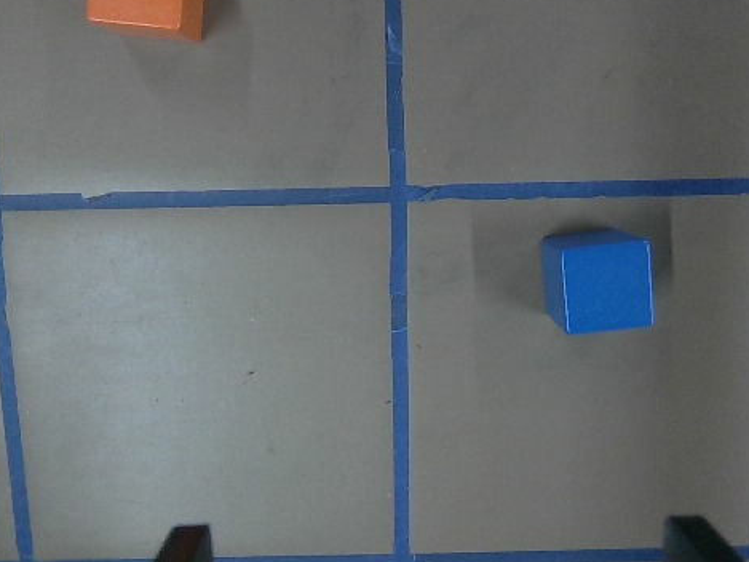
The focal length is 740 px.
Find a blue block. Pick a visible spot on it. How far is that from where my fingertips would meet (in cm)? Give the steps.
Where the fingertips would meet: at (433, 537), depth ~ 16.0 cm
Blue block: at (596, 273), depth ~ 40.2 cm
Forward = object depth - fingertip depth = 40.2 - 16.0 = 24.2 cm
Right of the fingertips ~ 10.6 cm
Down from the fingertips ~ -5.6 cm
Distance = sqrt(forward**2 + right**2 + down**2) = sqrt(24.2**2 + 10.6**2 + (-5.6)**2) = 27.0 cm
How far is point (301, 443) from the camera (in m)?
0.470
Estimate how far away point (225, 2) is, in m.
0.427
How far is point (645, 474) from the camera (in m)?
0.474
